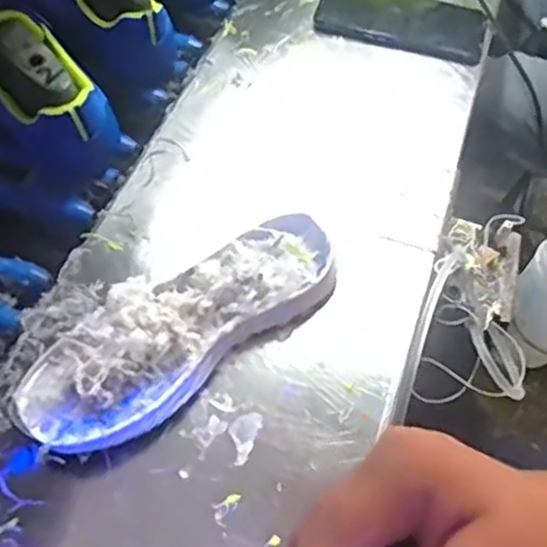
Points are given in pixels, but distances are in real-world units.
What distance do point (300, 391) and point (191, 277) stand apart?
0.341 ft

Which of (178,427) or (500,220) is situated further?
(500,220)

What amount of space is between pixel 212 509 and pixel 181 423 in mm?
56

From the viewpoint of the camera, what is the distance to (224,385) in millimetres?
466

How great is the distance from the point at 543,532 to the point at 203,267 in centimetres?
28.4

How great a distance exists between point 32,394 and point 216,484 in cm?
11.8

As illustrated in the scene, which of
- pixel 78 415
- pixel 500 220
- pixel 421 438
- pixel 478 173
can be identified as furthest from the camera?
pixel 478 173

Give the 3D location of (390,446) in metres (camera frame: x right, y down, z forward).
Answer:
(0.047, 0.068, 0.285)

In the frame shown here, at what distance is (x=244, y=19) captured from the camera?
654mm

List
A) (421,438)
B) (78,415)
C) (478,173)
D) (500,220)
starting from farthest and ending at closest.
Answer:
(478,173)
(500,220)
(78,415)
(421,438)

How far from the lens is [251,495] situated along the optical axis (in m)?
0.43

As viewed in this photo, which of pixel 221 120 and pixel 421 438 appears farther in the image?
pixel 221 120

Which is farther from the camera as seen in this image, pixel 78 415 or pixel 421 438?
pixel 78 415

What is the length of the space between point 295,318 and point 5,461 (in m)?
0.19

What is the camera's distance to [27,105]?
0.56m

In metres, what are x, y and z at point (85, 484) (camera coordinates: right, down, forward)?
(-0.105, 0.119, 0.438)

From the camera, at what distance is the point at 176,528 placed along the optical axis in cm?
42.3

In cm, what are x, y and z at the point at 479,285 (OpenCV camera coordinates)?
(16.4, 1.0, 55.4)

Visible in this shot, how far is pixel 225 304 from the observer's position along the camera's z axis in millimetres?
471

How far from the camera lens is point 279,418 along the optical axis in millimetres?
453

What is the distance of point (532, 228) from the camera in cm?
140.6

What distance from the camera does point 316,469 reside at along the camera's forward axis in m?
0.44

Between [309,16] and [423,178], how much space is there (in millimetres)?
219
